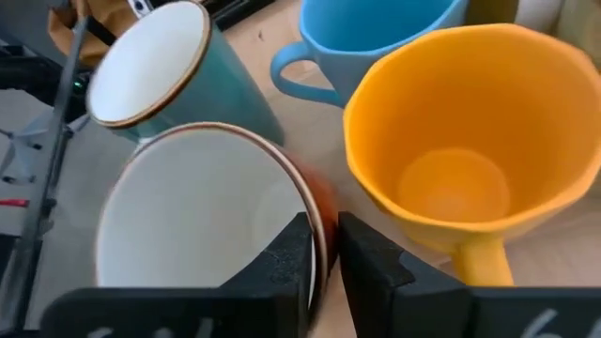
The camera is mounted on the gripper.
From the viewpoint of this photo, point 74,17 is 830 millimetres away.
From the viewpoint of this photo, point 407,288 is 57 millimetres away.
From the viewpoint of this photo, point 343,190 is 224 millimetres away.
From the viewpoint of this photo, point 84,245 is 1454 millimetres away.
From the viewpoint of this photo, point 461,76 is 143 millimetres away.
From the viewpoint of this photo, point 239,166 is 127 millimetres away.
